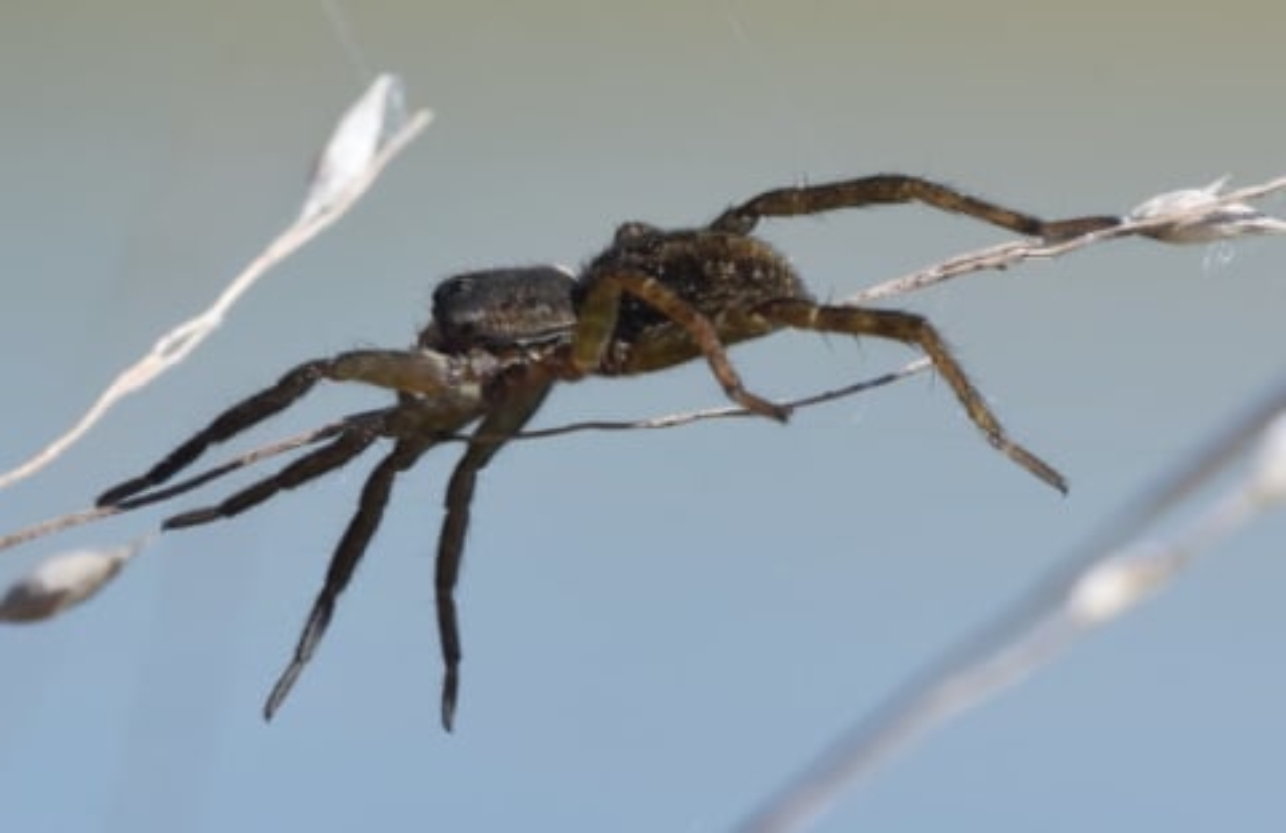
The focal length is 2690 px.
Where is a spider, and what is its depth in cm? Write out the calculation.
Pixel: (566, 344)
Opposite edges: (100, 504), (1113, 223)
Span in pixels = sqrt((1113 - 100)^2 + (504 - 223)^2) = 1051 px
Physical span: about 2.1 cm
Depth = focal length * physical span / span in pixels = 2690 * 2.1 / 1051 = 5.4 cm
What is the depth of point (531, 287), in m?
0.057
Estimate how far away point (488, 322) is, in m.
0.056
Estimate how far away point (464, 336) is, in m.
0.056
